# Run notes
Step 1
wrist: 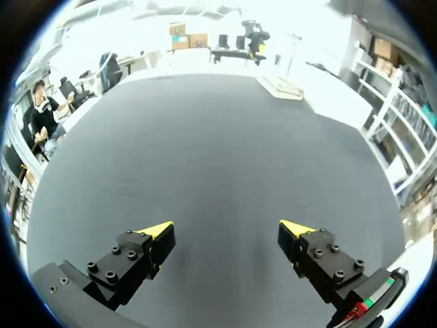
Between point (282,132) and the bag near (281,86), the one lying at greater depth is the bag near (281,86).
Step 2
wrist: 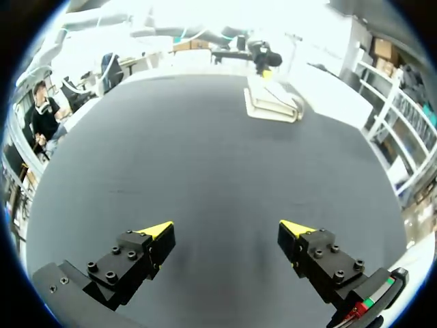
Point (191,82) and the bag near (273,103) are 371 millimetres apart.
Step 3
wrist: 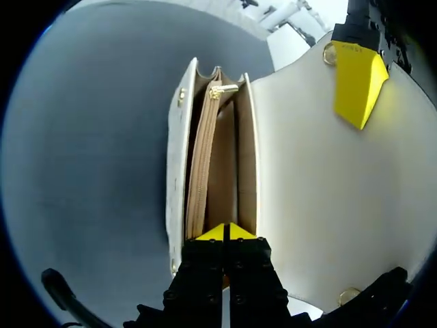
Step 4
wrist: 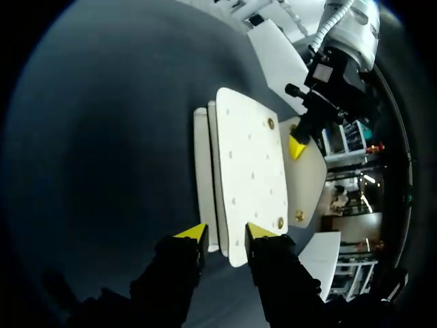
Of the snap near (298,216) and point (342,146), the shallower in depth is the snap near (298,216).
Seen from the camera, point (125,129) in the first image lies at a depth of 306 millimetres.
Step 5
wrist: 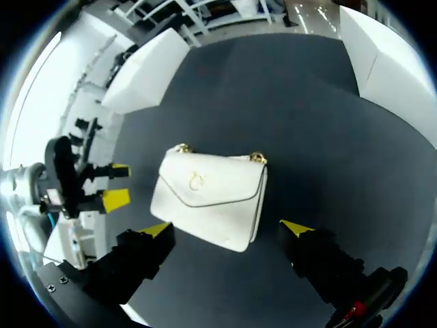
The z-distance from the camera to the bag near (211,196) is 213 millimetres.
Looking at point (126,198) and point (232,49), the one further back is point (232,49).
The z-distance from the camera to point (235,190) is 200 millimetres.
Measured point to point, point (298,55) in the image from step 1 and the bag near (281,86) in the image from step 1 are 2488 millimetres apart.
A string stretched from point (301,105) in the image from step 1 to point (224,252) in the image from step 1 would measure 540 millimetres.
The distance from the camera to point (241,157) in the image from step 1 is 273 millimetres.
